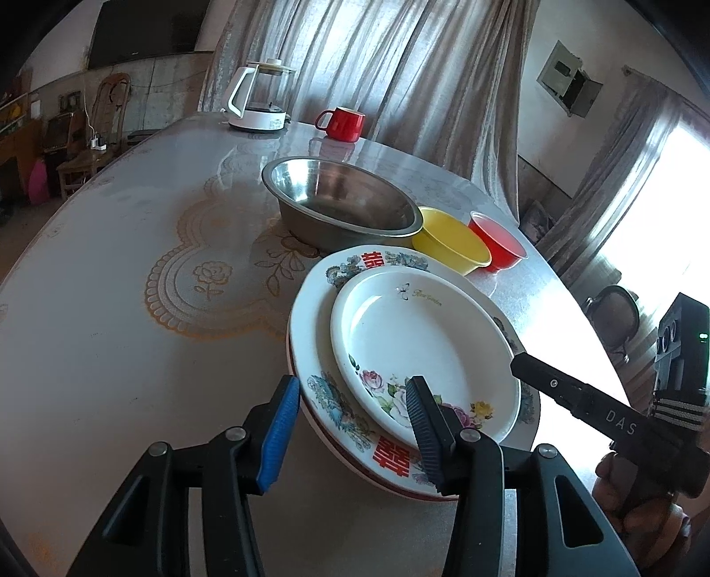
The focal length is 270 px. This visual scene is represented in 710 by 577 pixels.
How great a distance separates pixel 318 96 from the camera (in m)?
1.276

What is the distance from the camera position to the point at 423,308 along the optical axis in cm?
21.4

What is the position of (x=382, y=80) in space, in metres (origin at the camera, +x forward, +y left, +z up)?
(1.215, -0.184, 1.393)

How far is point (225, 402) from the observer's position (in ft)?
0.445

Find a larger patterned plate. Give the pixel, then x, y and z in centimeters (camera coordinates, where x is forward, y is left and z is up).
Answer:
(319, 310), at (15.5, 1.9, -0.1)

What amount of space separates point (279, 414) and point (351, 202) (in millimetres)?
269

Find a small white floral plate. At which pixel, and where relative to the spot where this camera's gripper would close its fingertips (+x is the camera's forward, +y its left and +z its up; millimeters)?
[412,337], offset (67, -45, 14)

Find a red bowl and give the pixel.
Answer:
[497,239]

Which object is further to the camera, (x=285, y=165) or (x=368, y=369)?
(x=285, y=165)

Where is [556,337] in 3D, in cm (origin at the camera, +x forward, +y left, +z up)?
(33.1, -31.2, -4.2)

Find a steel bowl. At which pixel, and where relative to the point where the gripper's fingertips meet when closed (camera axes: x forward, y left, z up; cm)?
(341, 204), offset (16.8, 1.2, 15.6)

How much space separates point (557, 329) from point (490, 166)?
1.652 m

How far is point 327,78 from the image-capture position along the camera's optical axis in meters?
1.185

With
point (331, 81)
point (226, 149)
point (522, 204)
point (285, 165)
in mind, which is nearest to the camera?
point (285, 165)

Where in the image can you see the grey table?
[111, 288]

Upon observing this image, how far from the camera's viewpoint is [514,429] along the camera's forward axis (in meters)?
0.147

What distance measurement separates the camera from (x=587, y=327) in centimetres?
42.7

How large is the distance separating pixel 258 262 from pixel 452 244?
9.92 inches

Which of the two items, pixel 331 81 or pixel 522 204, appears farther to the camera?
pixel 522 204

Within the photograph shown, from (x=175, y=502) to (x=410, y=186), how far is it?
56.2 centimetres

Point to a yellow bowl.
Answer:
(448, 239)

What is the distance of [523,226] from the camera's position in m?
2.156

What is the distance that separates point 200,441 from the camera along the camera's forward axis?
116 mm
